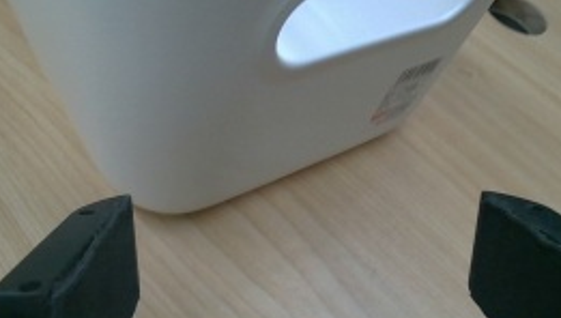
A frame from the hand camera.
- proximity winner the spot at [248, 22] vs the spot at [347, 218]: spot at [248, 22]
- the spot at [377, 168] vs the spot at [248, 155] nearer camera: spot at [248, 155]
- camera depth of the spot at [467, 140] (inches): 10.4
- the spot at [231, 76] depth value (inches): 5.1
- depth to the spot at [551, 35] (inches): 13.6
- distance from the spot at [347, 218] to the spot at [551, 35] (inches): 9.4
